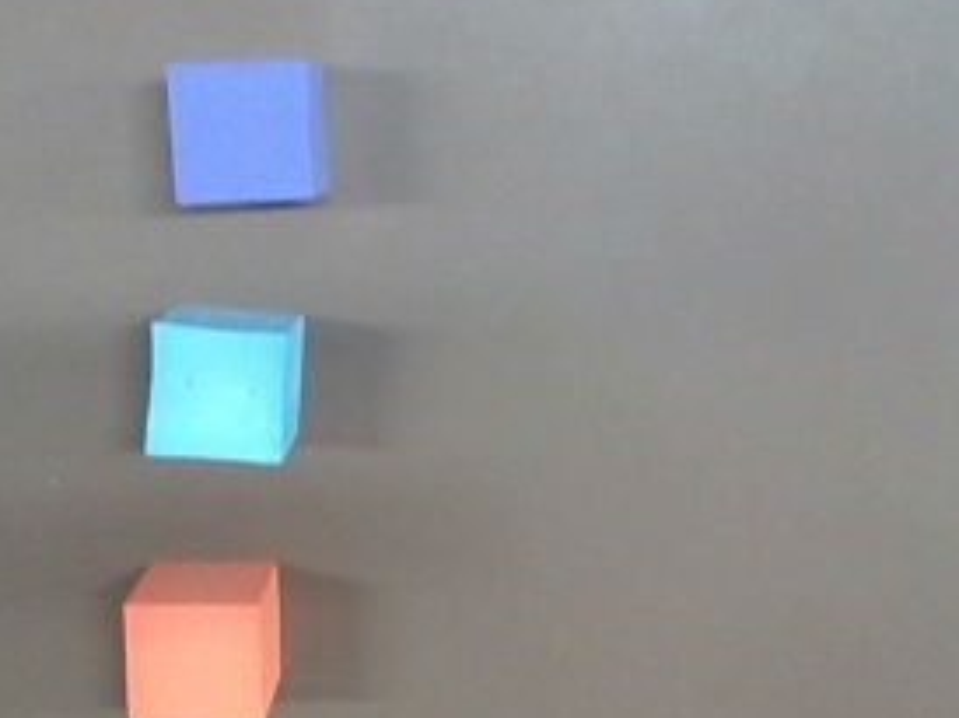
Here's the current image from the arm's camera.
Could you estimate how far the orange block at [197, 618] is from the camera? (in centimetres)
60.8

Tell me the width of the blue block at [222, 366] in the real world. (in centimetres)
6.6

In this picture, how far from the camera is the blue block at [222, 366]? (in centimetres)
59.1

